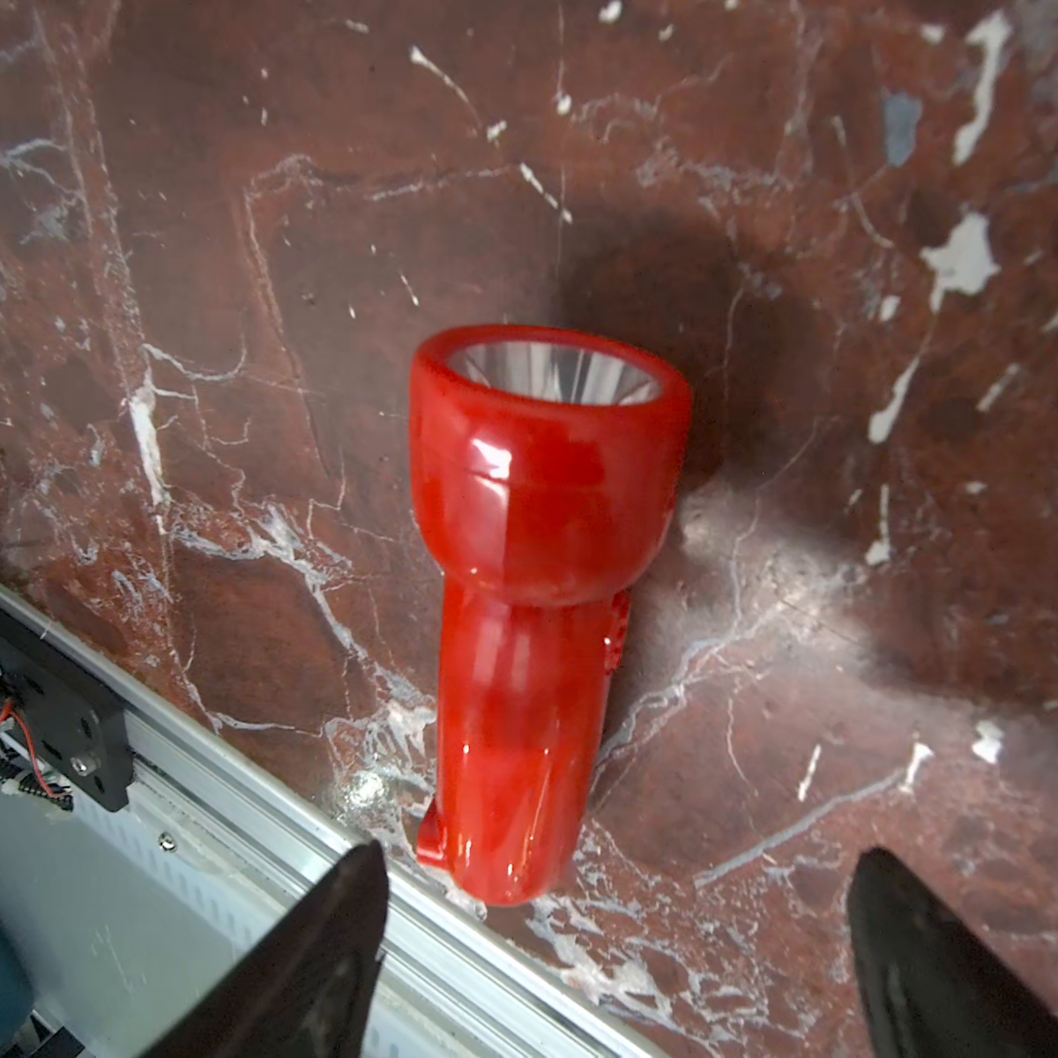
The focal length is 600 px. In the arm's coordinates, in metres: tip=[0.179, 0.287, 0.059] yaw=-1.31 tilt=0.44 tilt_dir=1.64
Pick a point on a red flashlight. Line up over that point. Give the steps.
Red flashlight: at (547, 416)
Where the gripper would land: (704, 691)
Gap right in the picture ≈ -0.015 m
Gap up in the picture ≈ 0.065 m
Picture right, in the arm's axes = (cos(yaw), sin(yaw)) = (cos(-1.31), sin(-1.31)) = (0.258, -0.966)
Picture up, in the arm's axes = (-sin(yaw), cos(yaw)) = (0.966, 0.258)
Move = gap right * picture right + gap up * picture up = -0.015 * (0.258, -0.966) + 0.065 * (0.966, 0.258) = (0.059, 0.031) m
New position = tip + move = (0.179, 0.287) + (0.059, 0.031) = (0.238, 0.318) m
Length of the move = sqrt(0.059^2 + 0.031^2) = 0.067 m
Lined up before moving (within 0.02 m)? 0.067 >= 0.02, so no
